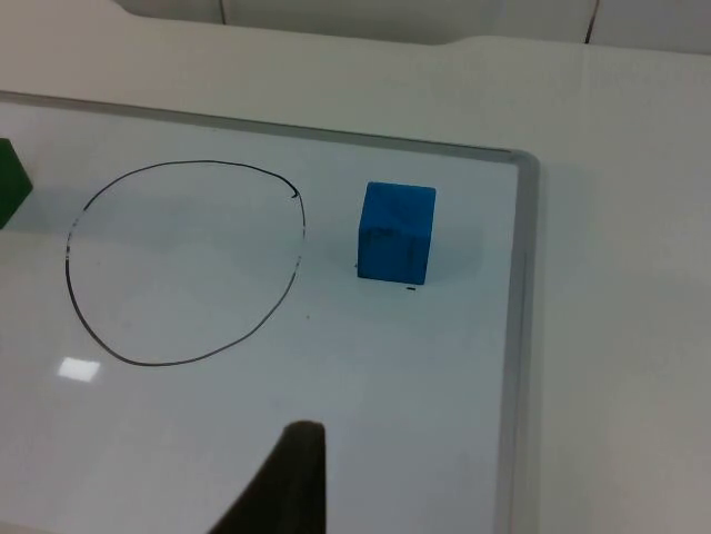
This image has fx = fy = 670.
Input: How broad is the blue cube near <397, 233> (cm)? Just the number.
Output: 4.7
